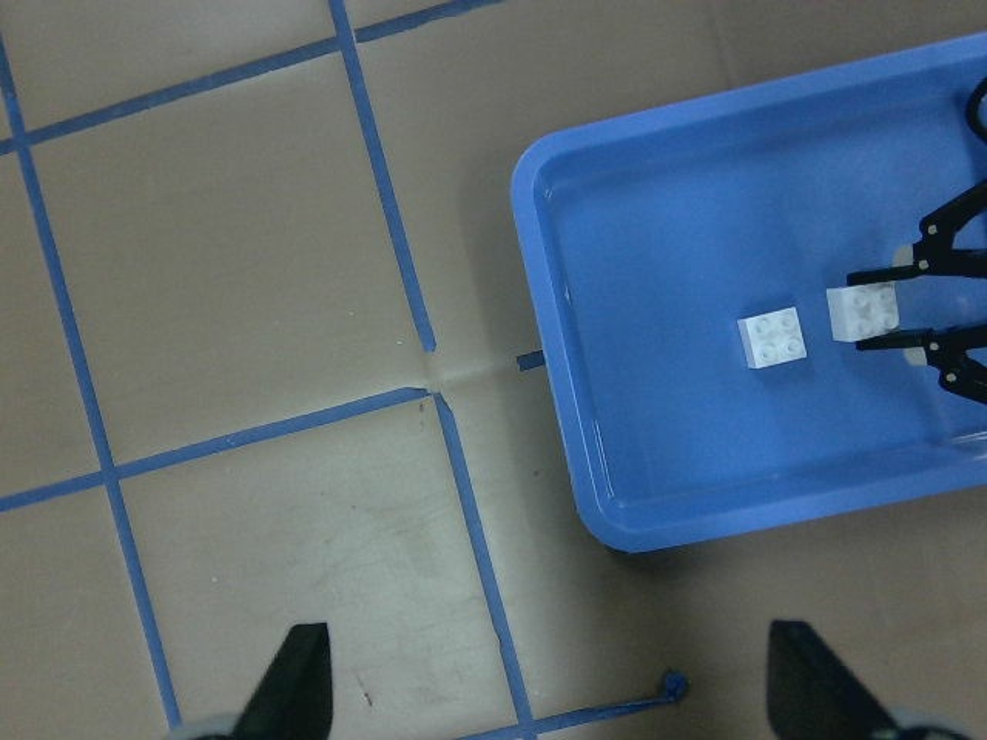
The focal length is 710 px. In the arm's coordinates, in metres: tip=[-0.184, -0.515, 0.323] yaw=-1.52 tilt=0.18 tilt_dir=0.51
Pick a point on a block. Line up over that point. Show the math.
Block: at (768, 335)
Going straight down, the gripper lands at: (554, 482)
Error right in the image ≈ 0.139 m
Error up in the image ≈ 0.097 m
Image right, in the arm's axes = (cos(yaw), sin(yaw)) = (cos(-1.52), sin(-1.52)) = (0.051, -0.999)
Image up, in the arm's axes = (-sin(yaw), cos(yaw)) = (0.999, 0.051)
Move = error right × image right + error up × image up = 0.139 × (0.051, -0.999) + 0.097 × (0.999, 0.051) = (0.104, -0.134) m
Target = tip + move = (-0.184, -0.515) + (0.104, -0.134) = (-0.080, -0.649) m
Length of the move = √(0.104² + (-0.134)²) = 0.170 m
Lined up before the move (within 0.02 m)? 0.170 ≥ 0.02, so no
